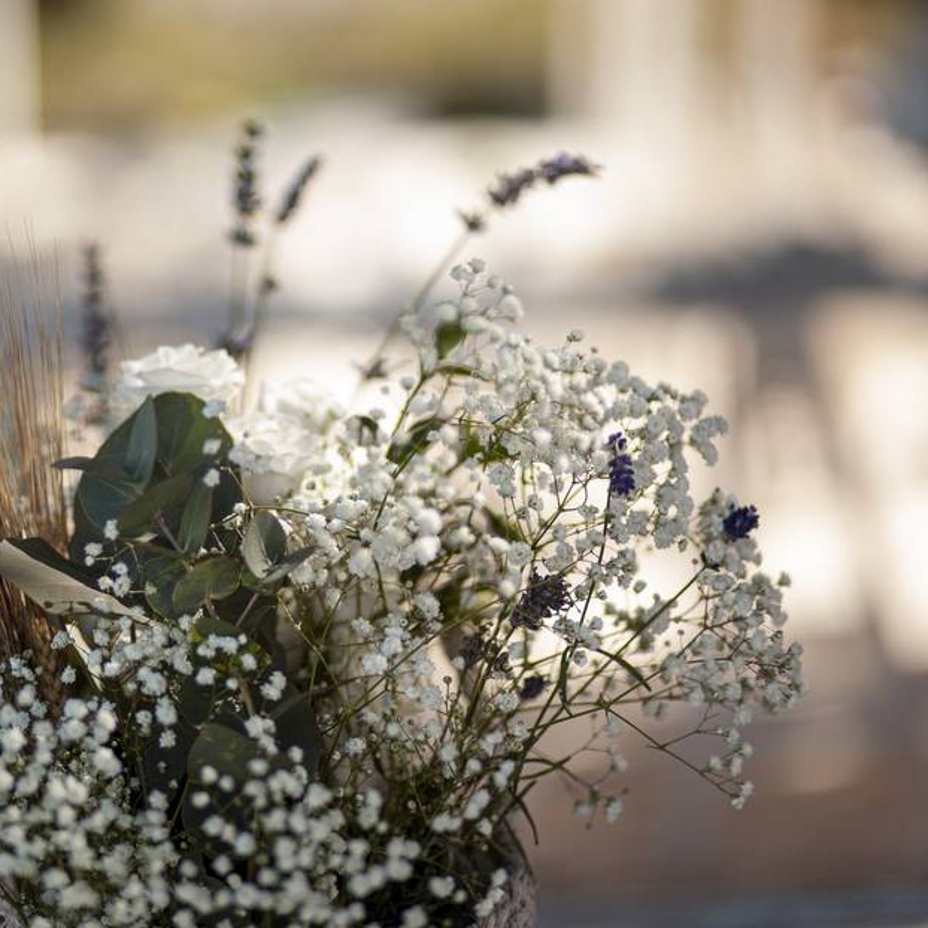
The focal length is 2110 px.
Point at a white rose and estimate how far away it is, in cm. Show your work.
Position in the image: (176, 376)
Edges: (114, 388), (240, 369)
Size in pixels = sqrt((240 - 114)^2 + (388 - 369)^2) = 127 px
Real size: about 4.6 cm
Depth = focal length * real size / size in pixels = 2110 * 4.6 / 127 = 76.4 cm
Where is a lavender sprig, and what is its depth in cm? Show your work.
Position in the image: (478, 224)
Edges: (361, 382), (561, 152)
Size in pixels = sqrt((561 - 361)^2 + (382 - 152)^2) = 305 px
Real size: about 11.7 cm
Depth = focal length * real size / size in pixels = 2110 * 11.7 / 305 = 80.9 cm
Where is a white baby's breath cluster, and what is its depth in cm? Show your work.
Position in the image: (518, 548)
Edges: (455, 270), (612, 816)
Size in pixels = sqrt((612 - 455)^2 + (816 - 270)^2) = 568 px
Real size: about 20.1 cm
Depth = focal length * real size / size in pixels = 2110 * 20.1 / 568 = 74.7 cm
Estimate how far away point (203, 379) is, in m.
0.748
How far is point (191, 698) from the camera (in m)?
0.723
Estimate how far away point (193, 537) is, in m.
0.720
